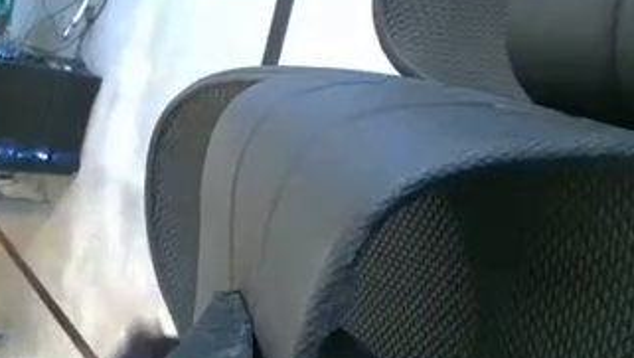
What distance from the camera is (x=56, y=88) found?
8.336 feet

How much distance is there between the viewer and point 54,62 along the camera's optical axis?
2.59 m

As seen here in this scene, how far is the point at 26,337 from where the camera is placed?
3.13 meters

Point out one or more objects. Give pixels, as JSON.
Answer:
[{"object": "black slide", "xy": [253, 244]}]

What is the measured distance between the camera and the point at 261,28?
187.6 centimetres

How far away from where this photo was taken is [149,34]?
2.33 meters

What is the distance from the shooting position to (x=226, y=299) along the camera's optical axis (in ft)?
0.32

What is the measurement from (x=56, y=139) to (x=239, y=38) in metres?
1.14

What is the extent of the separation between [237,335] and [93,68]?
9.120ft

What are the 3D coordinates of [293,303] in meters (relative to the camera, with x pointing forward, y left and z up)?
(0.082, 0.003, -0.016)

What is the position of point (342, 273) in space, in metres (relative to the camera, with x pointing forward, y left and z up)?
(0.079, -0.003, -0.011)

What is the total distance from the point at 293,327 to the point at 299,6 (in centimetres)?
176.4

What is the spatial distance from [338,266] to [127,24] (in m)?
2.57

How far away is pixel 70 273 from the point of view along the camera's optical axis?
277.9 cm

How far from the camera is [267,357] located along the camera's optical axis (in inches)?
3.41
